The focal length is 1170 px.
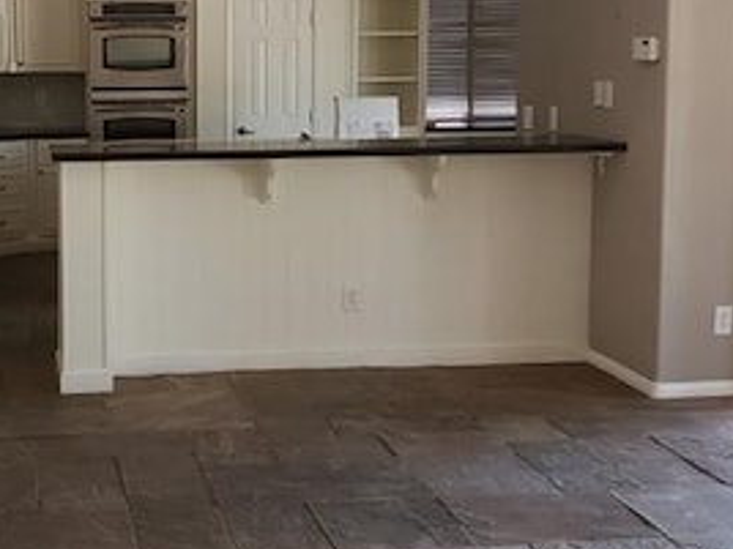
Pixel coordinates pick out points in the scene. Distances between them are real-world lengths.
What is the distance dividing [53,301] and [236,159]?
214 cm

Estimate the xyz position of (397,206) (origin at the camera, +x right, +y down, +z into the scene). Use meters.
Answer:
(0.14, -0.32, 5.42)

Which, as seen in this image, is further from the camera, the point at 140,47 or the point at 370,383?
the point at 140,47

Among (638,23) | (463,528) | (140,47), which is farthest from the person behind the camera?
(140,47)

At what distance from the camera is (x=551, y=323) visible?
5717 mm

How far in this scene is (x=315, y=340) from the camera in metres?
5.43

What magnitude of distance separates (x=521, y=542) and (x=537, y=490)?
0.44 meters

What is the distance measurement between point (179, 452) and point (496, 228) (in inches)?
79.1

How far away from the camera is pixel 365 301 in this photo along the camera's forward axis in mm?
5465

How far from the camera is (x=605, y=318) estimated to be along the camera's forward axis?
5584 millimetres

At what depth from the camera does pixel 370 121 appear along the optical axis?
6644mm

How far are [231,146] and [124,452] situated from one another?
5.04 feet

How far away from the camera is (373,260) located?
5.44 m

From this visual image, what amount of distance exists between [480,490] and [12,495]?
60.6 inches

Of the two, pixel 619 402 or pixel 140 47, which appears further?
pixel 140 47

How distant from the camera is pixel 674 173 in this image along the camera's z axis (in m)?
5.06

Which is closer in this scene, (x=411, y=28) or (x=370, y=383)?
(x=370, y=383)

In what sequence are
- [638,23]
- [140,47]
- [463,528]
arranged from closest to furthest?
[463,528], [638,23], [140,47]

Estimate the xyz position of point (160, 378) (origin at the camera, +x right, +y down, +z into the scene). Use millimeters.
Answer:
(-913, 460, 5154)

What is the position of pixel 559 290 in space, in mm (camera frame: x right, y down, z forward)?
(874, 63, 5691)

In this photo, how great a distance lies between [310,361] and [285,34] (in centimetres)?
356

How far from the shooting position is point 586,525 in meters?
3.82

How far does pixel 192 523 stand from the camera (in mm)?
3648
